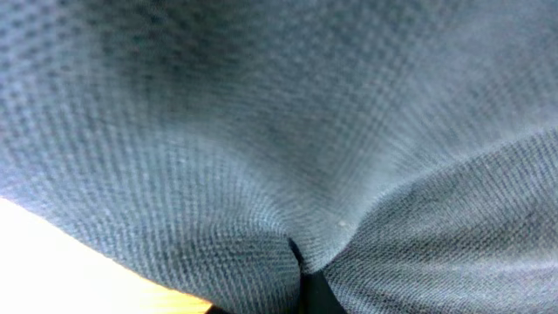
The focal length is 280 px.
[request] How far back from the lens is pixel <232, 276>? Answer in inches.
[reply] 2.8 in.
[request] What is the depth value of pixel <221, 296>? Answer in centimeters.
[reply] 7.0 cm.
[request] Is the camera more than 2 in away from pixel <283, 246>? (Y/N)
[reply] Y.
